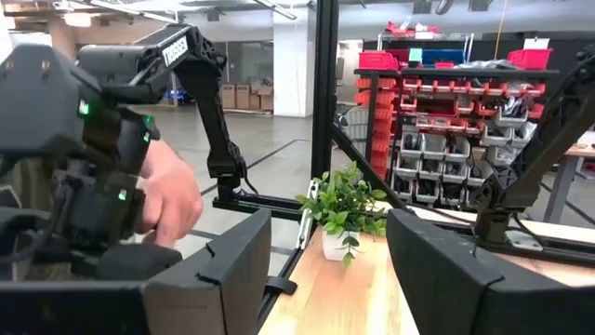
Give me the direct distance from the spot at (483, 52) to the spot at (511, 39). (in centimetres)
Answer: ~43.5 centimetres
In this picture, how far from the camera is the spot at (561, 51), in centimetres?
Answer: ~368.9 centimetres
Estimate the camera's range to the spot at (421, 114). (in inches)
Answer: ~87.2 inches
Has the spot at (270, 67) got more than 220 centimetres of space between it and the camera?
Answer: yep
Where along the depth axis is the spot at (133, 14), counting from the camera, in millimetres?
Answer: ~5053 millimetres
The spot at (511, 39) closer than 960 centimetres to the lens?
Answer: yep
